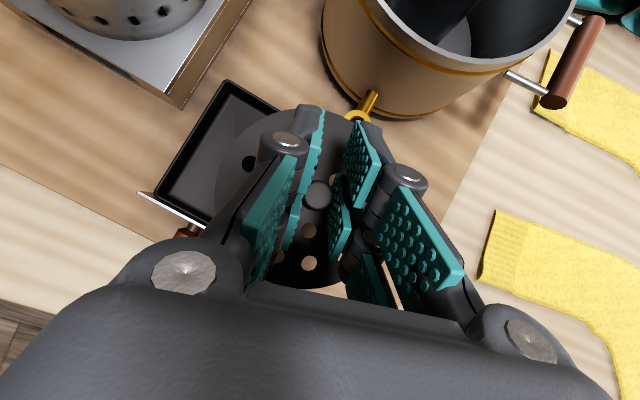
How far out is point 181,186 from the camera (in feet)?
0.806

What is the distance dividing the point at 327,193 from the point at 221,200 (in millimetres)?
70

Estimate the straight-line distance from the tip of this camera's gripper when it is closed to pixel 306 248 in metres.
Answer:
0.062

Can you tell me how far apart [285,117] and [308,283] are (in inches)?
4.18

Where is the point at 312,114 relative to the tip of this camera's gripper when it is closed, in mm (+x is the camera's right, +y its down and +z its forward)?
(-6, -25, -15)

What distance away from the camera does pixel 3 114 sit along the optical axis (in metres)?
0.229

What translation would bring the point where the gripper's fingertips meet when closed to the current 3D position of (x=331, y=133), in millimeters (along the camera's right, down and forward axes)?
(5, -32, 50)

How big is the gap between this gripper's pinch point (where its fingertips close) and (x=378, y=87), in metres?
0.132

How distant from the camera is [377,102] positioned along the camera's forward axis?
0.805ft

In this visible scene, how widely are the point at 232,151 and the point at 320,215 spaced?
0.067m

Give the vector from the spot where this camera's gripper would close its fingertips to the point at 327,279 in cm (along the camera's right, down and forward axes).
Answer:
(0.2, 6.2, 4.7)

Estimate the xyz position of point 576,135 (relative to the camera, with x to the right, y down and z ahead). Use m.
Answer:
(0.304, -0.076, 0.325)

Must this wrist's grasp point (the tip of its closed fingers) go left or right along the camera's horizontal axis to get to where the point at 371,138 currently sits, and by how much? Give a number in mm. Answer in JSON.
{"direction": "right", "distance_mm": 18}

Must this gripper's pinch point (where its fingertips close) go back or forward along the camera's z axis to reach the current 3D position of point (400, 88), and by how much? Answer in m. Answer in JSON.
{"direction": "forward", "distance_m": 0.083}

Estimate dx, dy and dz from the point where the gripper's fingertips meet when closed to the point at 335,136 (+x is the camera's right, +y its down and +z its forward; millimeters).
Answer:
(8, -30, 50)

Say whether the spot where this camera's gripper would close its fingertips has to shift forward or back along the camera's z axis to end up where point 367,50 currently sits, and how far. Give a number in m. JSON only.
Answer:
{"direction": "forward", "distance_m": 0.066}

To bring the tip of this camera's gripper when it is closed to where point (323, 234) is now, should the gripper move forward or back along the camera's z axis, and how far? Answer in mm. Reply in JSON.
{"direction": "forward", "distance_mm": 47}

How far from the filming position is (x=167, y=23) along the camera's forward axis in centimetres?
20.2

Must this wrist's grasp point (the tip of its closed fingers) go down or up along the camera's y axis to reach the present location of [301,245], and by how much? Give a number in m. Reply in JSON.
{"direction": "down", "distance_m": 0.040}

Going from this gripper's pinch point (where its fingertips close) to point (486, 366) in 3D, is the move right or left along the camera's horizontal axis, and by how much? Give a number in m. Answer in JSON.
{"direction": "right", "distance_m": 0.020}
